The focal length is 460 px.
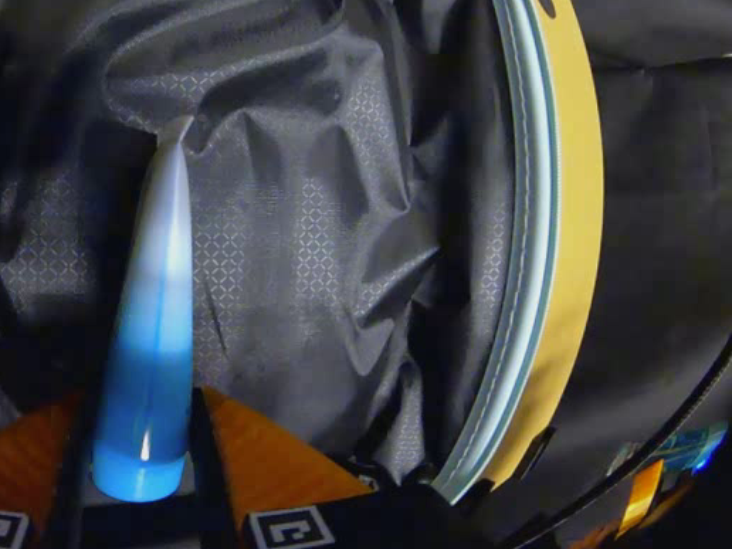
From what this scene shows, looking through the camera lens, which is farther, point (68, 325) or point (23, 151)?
point (68, 325)

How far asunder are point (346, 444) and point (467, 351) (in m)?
0.076

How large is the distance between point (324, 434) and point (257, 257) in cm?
10.5

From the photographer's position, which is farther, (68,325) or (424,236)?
(424,236)

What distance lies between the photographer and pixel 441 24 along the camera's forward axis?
18.0 cm

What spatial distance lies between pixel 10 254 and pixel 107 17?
90 millimetres

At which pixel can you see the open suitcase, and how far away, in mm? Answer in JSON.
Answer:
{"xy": [529, 115], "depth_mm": 169}

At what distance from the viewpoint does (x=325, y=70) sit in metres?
0.159

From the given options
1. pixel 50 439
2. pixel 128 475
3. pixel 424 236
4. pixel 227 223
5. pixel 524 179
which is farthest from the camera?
pixel 424 236

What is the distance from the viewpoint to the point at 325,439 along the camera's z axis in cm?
20.3

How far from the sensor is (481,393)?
199 mm

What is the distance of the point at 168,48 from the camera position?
115 mm

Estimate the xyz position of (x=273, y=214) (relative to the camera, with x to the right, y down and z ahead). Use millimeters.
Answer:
(-33, -24, 157)

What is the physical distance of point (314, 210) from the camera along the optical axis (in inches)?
6.65

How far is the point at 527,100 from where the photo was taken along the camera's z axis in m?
0.168

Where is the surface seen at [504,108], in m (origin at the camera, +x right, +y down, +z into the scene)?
(0.065, -0.071, 0.174)

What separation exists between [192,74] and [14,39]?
5.9 centimetres

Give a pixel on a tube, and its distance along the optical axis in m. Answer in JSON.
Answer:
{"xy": [153, 315], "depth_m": 0.106}

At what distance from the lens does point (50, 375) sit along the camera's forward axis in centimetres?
11.2
